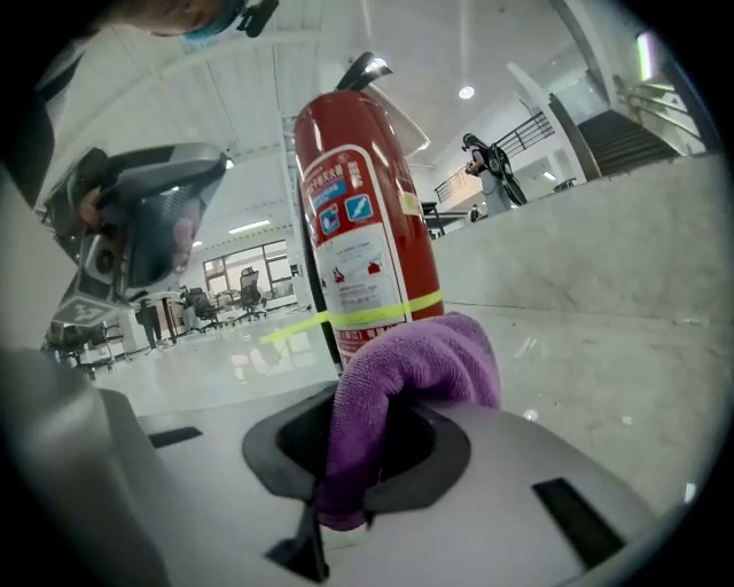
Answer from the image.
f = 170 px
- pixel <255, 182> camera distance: 303.8 centimeters.
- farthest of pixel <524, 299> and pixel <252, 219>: Pixel <252, 219>.
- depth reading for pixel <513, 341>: 28.1 centimeters.
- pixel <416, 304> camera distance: 14.5 centimeters.
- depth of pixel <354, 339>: 15.7 centimeters.
